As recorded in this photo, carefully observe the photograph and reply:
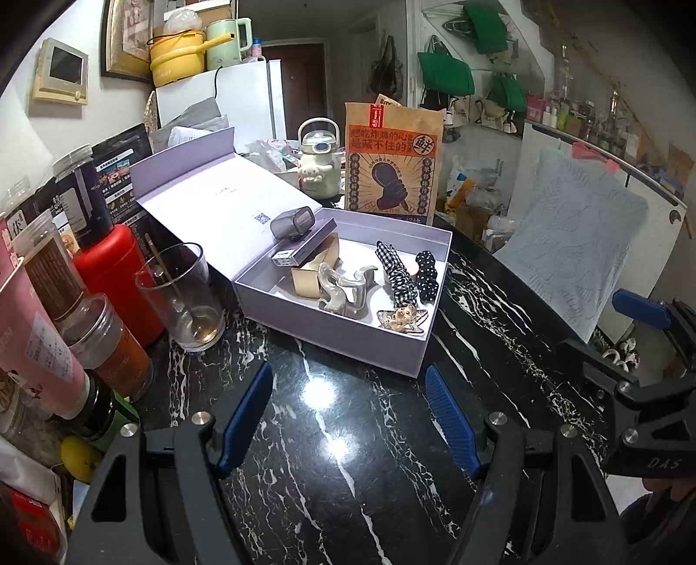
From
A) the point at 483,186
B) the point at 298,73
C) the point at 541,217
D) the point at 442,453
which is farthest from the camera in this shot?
the point at 298,73

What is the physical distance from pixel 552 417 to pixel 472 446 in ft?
0.802

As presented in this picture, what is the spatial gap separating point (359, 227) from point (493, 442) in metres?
0.401

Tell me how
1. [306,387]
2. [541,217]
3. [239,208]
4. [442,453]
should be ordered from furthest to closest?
[541,217]
[239,208]
[306,387]
[442,453]

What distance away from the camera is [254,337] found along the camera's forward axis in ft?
1.001

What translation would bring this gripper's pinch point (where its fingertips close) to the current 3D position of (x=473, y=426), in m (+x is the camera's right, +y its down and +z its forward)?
(0.040, 0.007, -0.060)

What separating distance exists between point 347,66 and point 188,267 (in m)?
3.338

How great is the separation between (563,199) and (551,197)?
4.5 centimetres

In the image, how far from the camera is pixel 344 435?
21.6 cm

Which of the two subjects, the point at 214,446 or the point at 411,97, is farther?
the point at 411,97

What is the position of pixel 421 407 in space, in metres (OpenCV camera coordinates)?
(0.072, 0.108, 0.233)

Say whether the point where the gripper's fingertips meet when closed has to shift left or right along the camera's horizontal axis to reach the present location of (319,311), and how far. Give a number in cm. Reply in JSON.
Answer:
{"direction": "left", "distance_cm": 2.6}

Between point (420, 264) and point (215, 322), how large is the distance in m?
0.277

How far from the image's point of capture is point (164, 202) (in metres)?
0.305

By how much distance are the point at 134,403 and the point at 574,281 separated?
1039 mm

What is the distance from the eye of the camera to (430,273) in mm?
338

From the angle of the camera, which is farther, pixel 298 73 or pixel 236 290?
pixel 298 73

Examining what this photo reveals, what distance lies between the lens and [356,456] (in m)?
0.200

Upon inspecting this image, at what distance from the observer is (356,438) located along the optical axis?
0.700 ft

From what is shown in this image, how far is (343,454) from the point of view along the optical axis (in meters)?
0.202

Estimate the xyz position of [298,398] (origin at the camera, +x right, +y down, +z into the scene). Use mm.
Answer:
(-47, 103, 245)

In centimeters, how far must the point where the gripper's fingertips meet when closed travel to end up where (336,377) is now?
14.3

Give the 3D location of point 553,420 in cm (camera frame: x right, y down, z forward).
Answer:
(22.0, 13.5, 19.7)

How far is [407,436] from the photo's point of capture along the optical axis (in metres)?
0.212

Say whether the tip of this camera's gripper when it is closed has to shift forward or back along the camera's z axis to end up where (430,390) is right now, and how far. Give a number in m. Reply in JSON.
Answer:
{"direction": "back", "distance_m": 0.022}

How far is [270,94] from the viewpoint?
80.8cm
